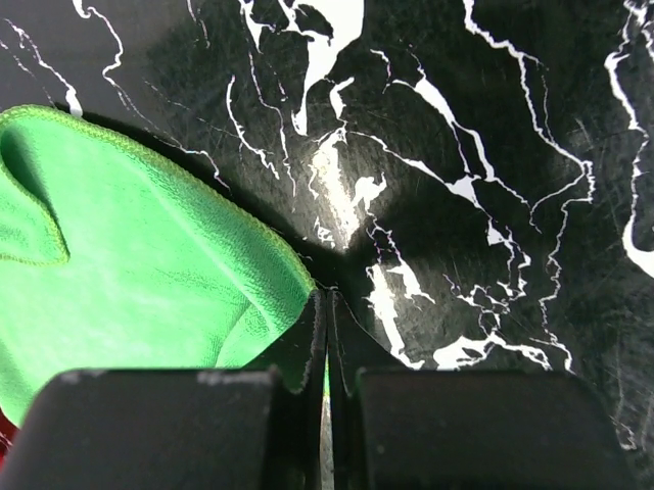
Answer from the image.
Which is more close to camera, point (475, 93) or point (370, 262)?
point (475, 93)

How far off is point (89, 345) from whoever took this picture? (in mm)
256

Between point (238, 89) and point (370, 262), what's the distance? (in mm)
83

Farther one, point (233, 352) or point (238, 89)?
point (233, 352)

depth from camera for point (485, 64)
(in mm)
117

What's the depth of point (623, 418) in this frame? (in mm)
152

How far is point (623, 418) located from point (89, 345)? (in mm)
288

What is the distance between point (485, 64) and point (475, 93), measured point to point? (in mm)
8

